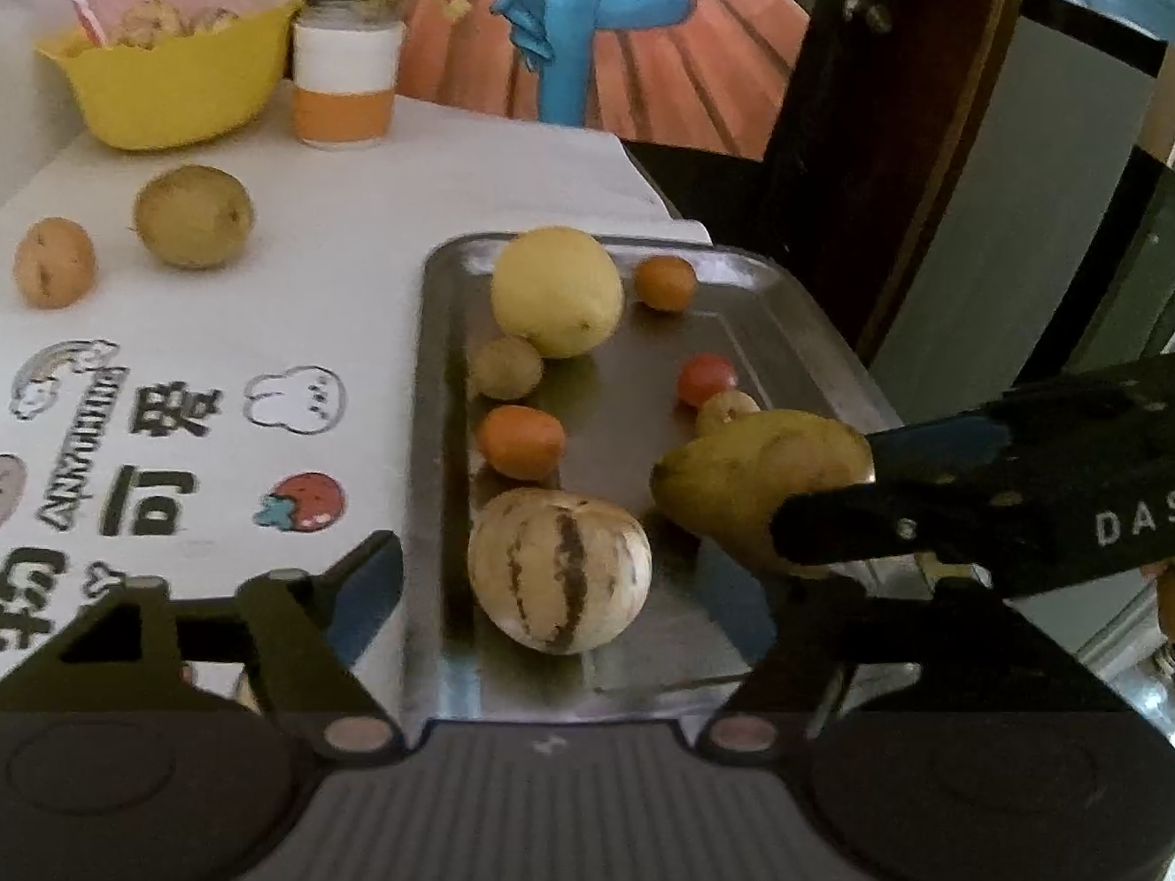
The big yellow fruit near x=557, y=291, compared to the small tan fruit near x=56, y=263, appears on the right side in the image.
The big yellow fruit near x=557, y=291 is placed, relative to the yellow bowl near x=183, y=91, to the right in this shot.
For the small tan fruit near x=56, y=263 to get to the metal tray near x=676, y=662, it must be dragged across the image to the right.
